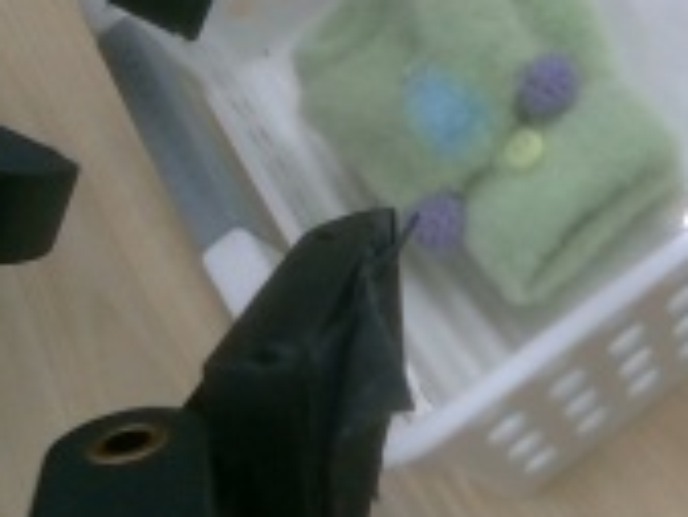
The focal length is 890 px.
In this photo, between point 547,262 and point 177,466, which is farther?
point 547,262

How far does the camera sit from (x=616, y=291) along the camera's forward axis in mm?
149

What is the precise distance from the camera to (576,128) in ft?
0.710

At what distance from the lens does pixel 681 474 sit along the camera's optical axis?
0.678 feet

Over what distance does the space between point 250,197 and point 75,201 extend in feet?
0.467

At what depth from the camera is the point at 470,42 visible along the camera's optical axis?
0.720ft

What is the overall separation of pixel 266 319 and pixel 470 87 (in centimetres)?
15.4

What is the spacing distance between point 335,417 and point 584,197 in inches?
5.72

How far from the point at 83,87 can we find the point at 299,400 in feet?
1.043

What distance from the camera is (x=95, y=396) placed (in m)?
0.295

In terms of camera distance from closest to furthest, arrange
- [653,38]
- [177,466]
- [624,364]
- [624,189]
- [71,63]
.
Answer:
[177,466] → [624,364] → [624,189] → [653,38] → [71,63]

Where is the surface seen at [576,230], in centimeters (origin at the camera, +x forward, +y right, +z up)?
(21.3, 5.7, 0.7)

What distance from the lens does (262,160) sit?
0.251 metres

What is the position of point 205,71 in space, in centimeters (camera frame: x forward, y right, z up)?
(27.6, -3.9, 5.6)

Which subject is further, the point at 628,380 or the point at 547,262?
the point at 547,262

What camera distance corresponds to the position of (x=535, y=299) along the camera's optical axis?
0.220 meters

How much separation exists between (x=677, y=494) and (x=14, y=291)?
9.07 inches

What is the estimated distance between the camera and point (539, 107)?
220mm

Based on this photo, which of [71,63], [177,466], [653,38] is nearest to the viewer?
[177,466]

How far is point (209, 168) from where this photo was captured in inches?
7.98

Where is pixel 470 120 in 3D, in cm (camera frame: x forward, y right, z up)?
(22.2, 3.2, 3.5)

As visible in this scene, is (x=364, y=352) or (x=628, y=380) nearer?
(x=364, y=352)

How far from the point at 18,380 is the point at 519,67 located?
0.629 feet
